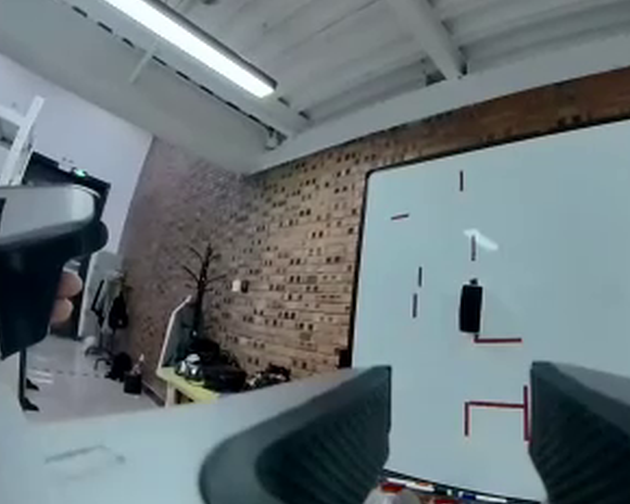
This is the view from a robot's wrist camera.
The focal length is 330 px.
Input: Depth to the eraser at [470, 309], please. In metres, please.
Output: 0.7 metres
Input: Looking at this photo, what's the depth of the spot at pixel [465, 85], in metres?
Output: 1.7 metres
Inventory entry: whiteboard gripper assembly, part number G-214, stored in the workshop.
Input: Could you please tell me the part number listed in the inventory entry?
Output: G-214
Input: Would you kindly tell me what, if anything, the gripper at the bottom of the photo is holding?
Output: The gripper doesn't appear to be holding anything, as its jaws are open.
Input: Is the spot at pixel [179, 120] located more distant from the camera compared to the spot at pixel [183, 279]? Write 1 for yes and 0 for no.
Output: 0
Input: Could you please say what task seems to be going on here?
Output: Possibly tidying or wiping a whiteboard
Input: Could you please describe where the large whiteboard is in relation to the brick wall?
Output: The large whiteboard is on the brick wall.
